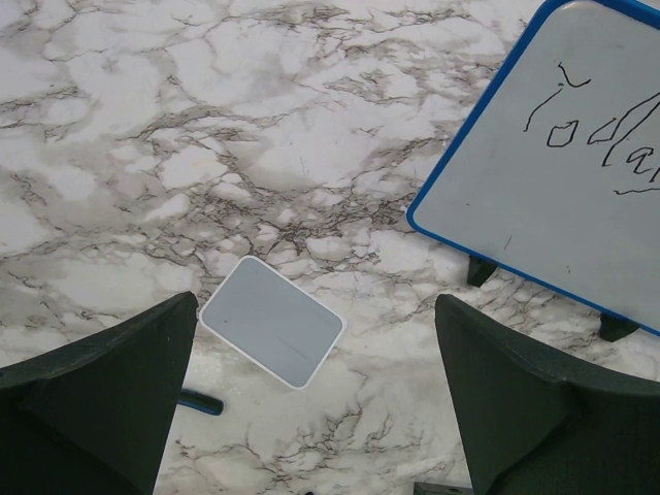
- How long is the pale rounded tile please? Tell me briefly.
- Measured end to end, the pale rounded tile is approximately 10.2 cm.
- Determine whether the pale rounded tile is narrower than 10 cm.
- yep
